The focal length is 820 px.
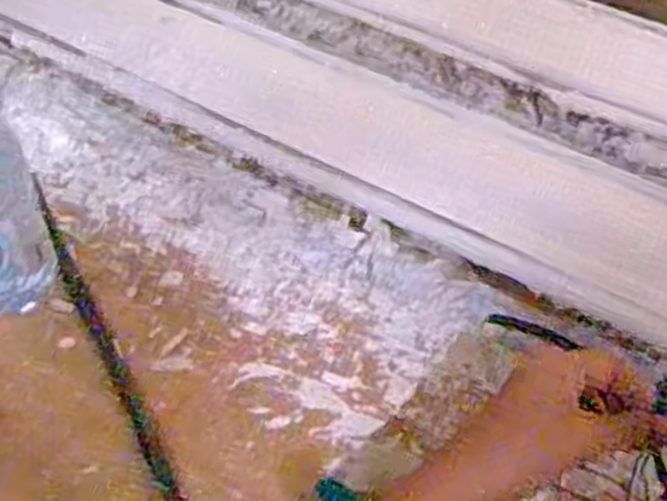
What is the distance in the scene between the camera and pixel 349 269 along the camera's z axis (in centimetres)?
58.0

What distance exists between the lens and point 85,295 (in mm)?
560

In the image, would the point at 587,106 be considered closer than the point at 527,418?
No

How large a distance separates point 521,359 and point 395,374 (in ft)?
0.270

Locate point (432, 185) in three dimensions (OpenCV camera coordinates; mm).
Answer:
(76, -50, 609)

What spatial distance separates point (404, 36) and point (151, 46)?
8.72 inches

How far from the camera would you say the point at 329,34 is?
2.474 ft

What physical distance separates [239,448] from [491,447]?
14.9 cm

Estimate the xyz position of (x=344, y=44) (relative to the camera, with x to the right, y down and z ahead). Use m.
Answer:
(0.012, -0.193, 0.751)

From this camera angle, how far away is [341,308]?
0.562 meters

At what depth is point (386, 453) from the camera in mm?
494

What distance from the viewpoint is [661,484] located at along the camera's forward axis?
474mm

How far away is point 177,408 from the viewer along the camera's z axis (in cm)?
51.3

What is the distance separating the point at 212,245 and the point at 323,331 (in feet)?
0.362

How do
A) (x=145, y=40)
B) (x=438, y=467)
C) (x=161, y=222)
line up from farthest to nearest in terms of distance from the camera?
(x=145, y=40) → (x=161, y=222) → (x=438, y=467)

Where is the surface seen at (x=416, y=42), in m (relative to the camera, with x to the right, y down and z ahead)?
(0.076, -0.187, 0.720)

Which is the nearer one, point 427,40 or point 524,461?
point 524,461

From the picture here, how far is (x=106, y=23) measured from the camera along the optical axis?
691 millimetres

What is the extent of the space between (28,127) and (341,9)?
0.291 metres

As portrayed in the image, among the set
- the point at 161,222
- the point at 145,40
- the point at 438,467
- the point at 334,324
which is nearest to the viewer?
the point at 438,467

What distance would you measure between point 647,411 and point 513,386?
8.1 centimetres

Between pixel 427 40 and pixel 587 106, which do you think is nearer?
pixel 587 106

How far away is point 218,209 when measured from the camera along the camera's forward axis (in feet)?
2.045
